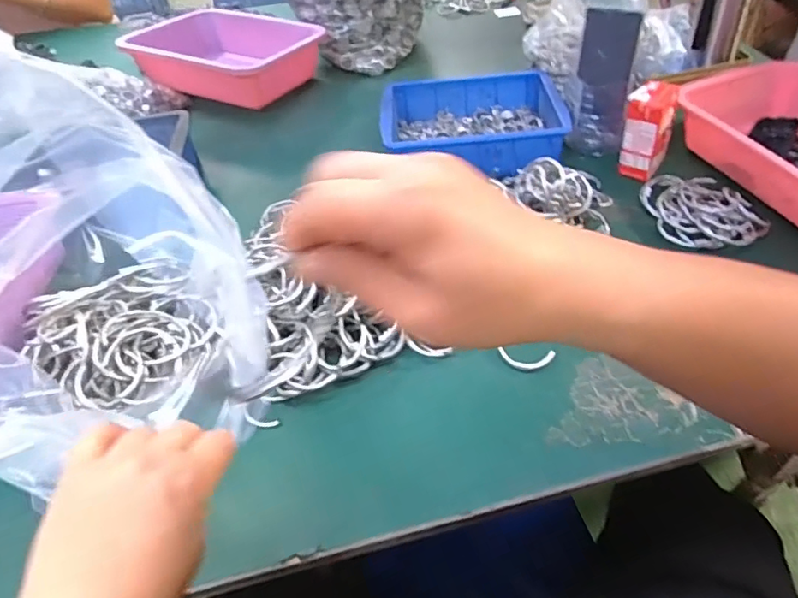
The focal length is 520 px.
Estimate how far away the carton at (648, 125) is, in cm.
66.6
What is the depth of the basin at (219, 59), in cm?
92.1
